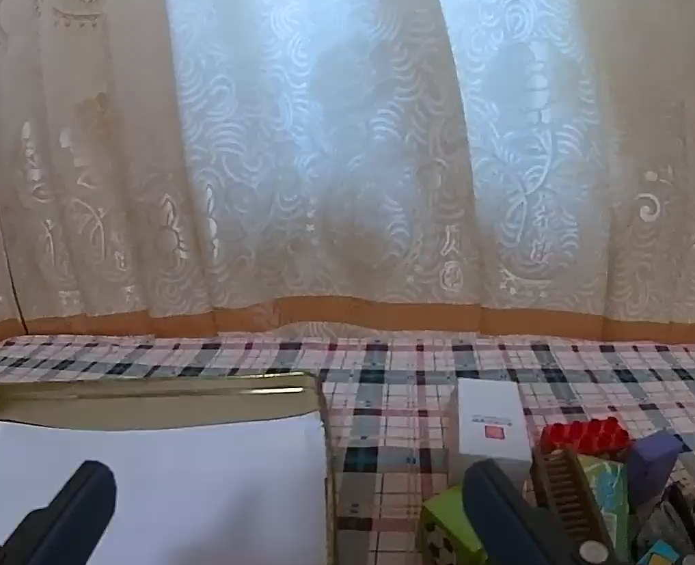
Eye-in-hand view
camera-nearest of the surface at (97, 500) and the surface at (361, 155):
surface at (97, 500)
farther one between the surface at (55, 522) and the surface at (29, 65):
surface at (29, 65)
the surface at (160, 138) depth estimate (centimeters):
37
